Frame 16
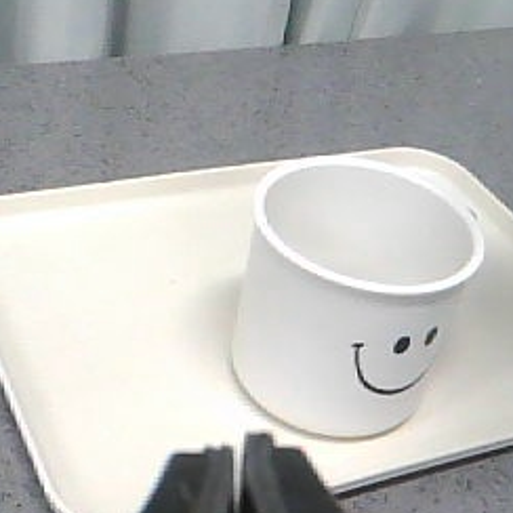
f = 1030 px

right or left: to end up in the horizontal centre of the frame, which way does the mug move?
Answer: left
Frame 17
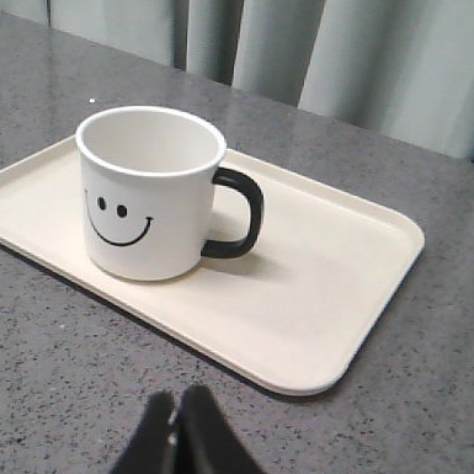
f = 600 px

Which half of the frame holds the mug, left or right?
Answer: left
